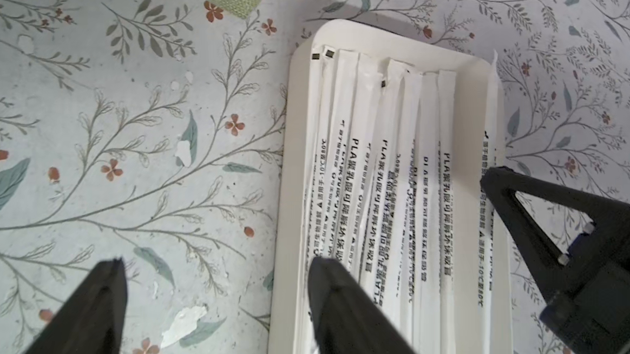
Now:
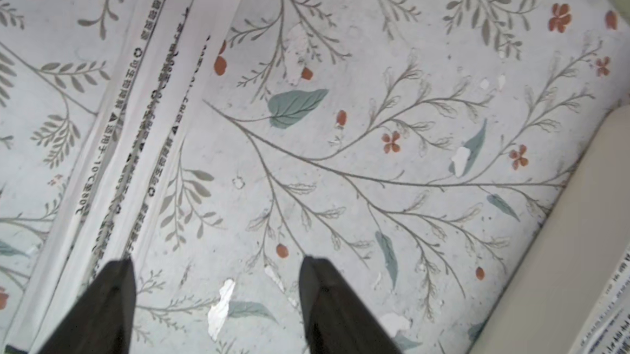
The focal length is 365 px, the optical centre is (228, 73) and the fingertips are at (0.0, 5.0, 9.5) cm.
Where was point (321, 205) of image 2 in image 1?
[68, 255]
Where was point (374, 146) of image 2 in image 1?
[97, 180]
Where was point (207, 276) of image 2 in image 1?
out of view
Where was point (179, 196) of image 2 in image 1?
out of view
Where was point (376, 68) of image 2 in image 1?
[69, 118]
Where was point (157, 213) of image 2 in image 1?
out of view
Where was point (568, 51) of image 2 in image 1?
[234, 29]
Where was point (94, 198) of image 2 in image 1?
out of view
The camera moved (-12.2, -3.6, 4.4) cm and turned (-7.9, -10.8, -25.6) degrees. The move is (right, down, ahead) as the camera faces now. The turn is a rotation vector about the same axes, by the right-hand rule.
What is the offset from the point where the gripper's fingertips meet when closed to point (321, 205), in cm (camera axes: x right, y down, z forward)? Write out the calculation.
Same point in image 1: (68, 255)
Lens distortion: small
Corrected for the turn = (68, 255) rotated by (7.9, 10.8, 25.6) degrees = (103, 125)
Parallax in x = 103 − 321 = -218 px
Pixels from centre = 103 − 228 = -125 px
Depth = (focal length × move right − pixels from centre × move ahead) / parallax = (365 × (-12.2) − (-125) × 4.4) / (-218) = (-4453 − (-550)) / (-218) = -3903 / (-218) = 17.9 cm
Right of the camera ≈ 4.6 cm
Down from the camera ≈ 6.1 cm
From the fingertips = (right, down, depth) − fingertips = (4.6, 6.1, 17.9) − (0.0, 5.0, 9.5) = (4.6, 1.1, 8.4) cm
Would closing now pinch that exact spot? no
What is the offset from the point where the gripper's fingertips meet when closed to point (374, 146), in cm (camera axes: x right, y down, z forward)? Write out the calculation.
Same point in image 1: (97, 180)
Lens distortion: small
Corrected for the turn = (97, 180) rotated by (7.9, 10.8, 25.6) degrees = (151, 77)
Parallax in x = 151 − 374 = -223 px
Pixels from centre = 151 − 228 = -77 px
Depth = (focal length × move right − pixels from centre × move ahead) / parallax = (365 × (-12.2) − (-77) × 4.4) / (-223) = (-4453 − (-338.8)) / (-223) = -4114.2 / (-223) = 18.4 cm
Right of the camera ≈ 7.4 cm
Down from the camera ≈ 3.5 cm
From the fingertips = (right, down, depth) − fingertips = (7.4, 3.5, 18.4) − (0.0, 5.0, 9.5) = (7.4, -1.5, 8.9) cm
Would closing now pinch that exact spot? no
